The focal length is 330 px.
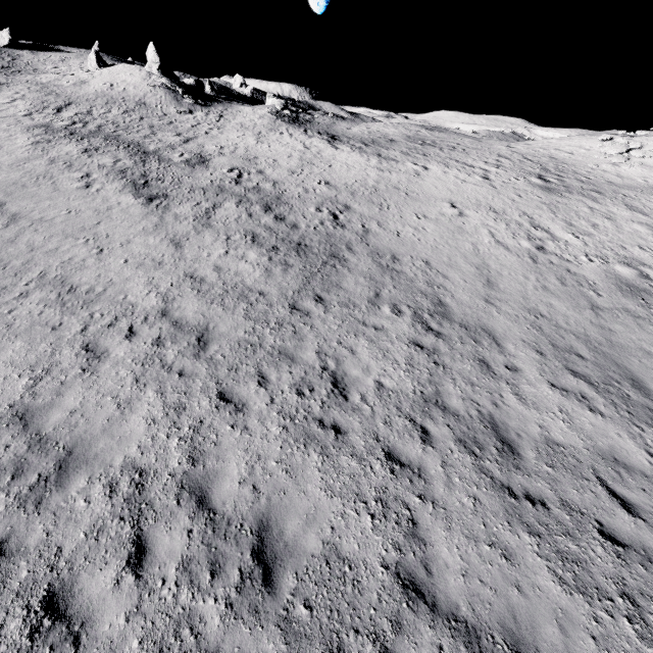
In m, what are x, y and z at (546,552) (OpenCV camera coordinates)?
(3.89, 3.99, 5.77)

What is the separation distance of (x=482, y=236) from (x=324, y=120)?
33012 millimetres

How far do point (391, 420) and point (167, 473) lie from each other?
4838 mm

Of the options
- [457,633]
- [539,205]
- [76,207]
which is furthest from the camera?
[539,205]

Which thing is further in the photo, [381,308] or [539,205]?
[539,205]

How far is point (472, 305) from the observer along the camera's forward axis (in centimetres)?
1234

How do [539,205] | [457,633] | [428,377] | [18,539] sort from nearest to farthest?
[457,633]
[18,539]
[428,377]
[539,205]

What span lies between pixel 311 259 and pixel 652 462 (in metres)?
11.8

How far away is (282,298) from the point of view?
1123 centimetres

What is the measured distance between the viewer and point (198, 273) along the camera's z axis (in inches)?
467

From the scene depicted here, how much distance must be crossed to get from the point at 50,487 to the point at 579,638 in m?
8.88

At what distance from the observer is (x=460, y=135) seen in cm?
4256

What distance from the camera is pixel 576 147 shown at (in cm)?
3183

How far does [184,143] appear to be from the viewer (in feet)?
82.5

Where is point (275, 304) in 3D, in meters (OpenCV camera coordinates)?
(-1.69, -0.73, 10.93)

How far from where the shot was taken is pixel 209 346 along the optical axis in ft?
29.9

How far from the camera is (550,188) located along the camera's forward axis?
2414 cm

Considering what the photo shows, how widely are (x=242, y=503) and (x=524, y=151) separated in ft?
131

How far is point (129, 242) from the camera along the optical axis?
13078 millimetres

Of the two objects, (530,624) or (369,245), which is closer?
(530,624)

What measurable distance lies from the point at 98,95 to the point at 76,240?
32.0m

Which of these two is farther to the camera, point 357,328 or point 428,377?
point 357,328

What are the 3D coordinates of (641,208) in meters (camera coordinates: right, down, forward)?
(20.95, -7.84, 21.73)
